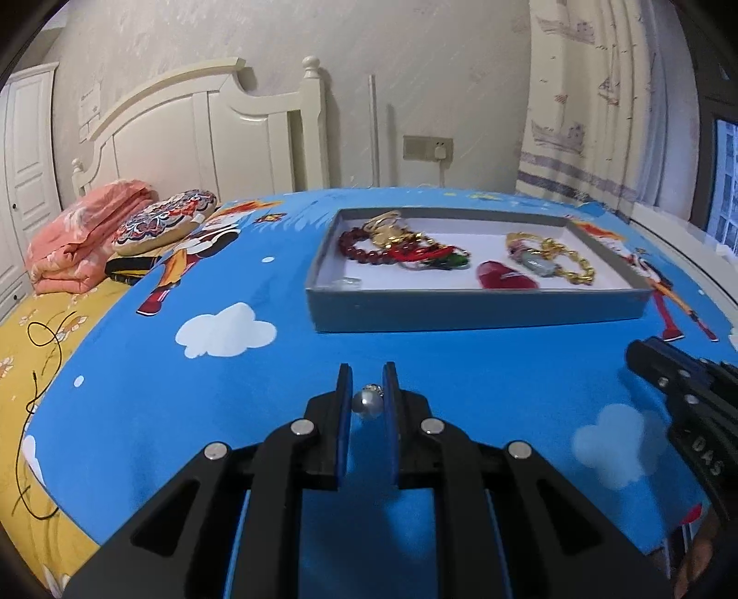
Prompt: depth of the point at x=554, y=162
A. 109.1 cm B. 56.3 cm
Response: B

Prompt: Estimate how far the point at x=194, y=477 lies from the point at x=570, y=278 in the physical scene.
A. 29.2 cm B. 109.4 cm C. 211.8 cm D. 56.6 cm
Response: A

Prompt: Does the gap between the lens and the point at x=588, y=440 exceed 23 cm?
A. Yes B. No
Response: B

